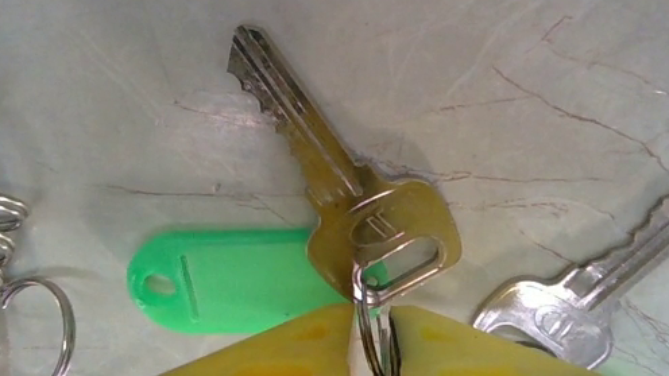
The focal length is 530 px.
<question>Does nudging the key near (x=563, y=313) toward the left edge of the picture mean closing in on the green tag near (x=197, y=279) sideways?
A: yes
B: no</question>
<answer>A</answer>
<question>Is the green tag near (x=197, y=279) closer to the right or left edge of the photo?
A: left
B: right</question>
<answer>A</answer>
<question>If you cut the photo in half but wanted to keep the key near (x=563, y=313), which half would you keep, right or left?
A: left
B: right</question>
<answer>B</answer>
